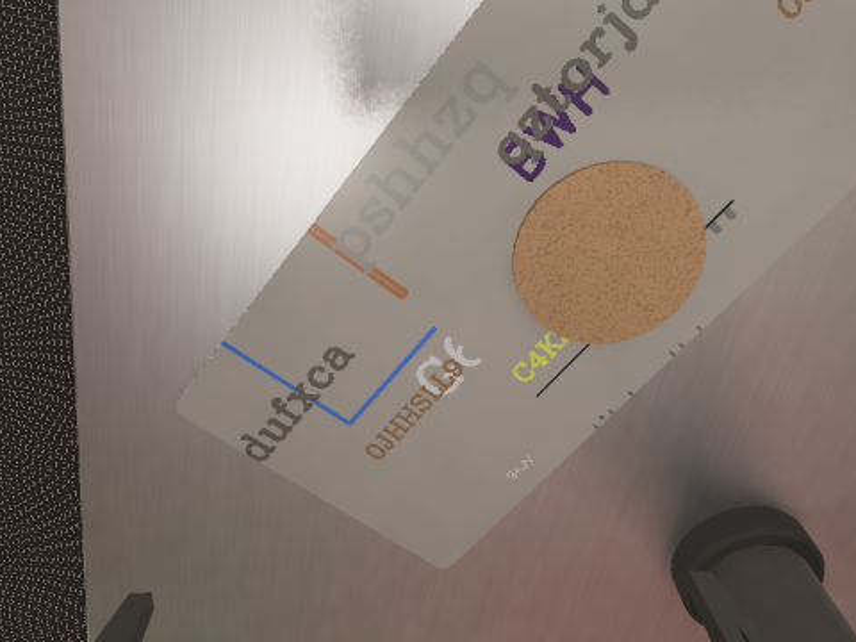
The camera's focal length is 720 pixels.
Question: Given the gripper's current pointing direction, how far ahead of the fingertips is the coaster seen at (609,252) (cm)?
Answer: 24

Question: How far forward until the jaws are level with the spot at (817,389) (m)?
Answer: 0.25

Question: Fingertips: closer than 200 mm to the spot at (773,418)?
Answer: no

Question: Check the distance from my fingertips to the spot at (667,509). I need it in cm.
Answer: 35

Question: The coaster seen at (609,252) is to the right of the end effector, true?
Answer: yes

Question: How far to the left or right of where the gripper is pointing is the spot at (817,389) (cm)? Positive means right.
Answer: 24

